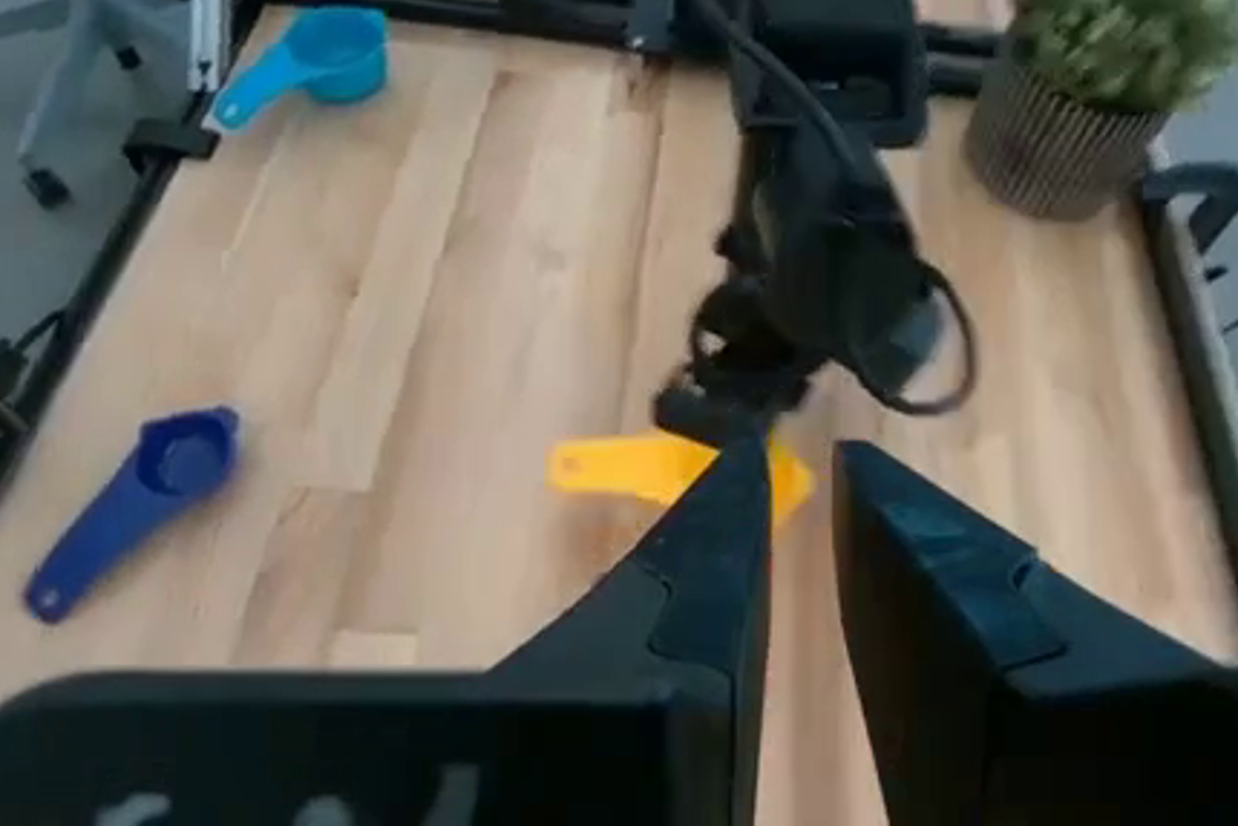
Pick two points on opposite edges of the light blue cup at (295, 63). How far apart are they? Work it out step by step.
Physical size ≈ 10.7 cm
Edge pixels: (235, 76), (384, 44)
Size in the image = √((384 − 235)² + (76 − 44)²) = 152 px
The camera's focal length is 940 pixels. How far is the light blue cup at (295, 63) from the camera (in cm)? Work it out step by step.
Distance = focal length × physical size ÷ size in the image = 940 × 10.7 ÷ 152 = 66.2 cm
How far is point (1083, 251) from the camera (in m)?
0.72
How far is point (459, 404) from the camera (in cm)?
57.9
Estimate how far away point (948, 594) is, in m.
0.07
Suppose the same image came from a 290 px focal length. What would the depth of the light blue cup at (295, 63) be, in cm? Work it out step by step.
Distance = focal length × physical size ÷ size in the image = 290 × 10.7 ÷ 152 = 20.4 cm
